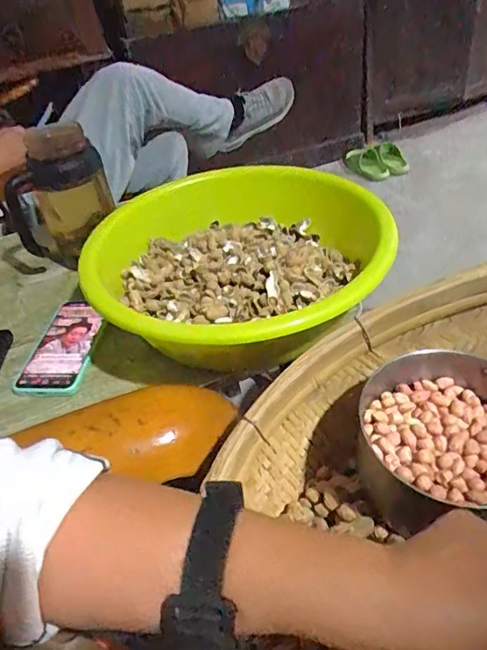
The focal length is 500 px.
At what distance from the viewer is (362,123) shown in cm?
189.8

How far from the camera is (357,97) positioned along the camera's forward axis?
184.1 centimetres

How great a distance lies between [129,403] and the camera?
0.45 m

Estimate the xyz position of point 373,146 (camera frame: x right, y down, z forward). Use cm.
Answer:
(51.6, -70.7, 199.0)

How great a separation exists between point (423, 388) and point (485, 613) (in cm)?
20.0

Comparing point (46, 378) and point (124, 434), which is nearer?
point (124, 434)

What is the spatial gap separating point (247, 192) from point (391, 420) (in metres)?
0.39

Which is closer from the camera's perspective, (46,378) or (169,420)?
(169,420)

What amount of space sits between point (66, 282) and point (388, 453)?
20.52 inches

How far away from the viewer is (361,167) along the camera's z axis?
2024 millimetres

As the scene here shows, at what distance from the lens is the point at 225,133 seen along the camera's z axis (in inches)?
52.84

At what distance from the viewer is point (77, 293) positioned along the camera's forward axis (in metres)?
0.68

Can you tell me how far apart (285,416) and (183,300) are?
19.7 cm

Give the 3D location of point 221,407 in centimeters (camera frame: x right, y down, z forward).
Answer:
(-2.2, 8.0, 48.5)

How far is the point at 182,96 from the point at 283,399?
83.8 cm

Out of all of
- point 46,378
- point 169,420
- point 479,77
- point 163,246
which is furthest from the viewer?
point 479,77

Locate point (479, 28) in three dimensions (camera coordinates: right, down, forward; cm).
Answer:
(88.7, -111.4, 188.4)

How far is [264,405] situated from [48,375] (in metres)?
0.29

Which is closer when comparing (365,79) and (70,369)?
(70,369)

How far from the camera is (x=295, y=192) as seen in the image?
65.4 centimetres

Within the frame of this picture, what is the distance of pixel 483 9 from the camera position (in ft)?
6.14

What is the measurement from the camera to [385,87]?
1.85 meters

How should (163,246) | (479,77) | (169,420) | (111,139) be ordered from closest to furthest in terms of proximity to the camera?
1. (169,420)
2. (163,246)
3. (111,139)
4. (479,77)
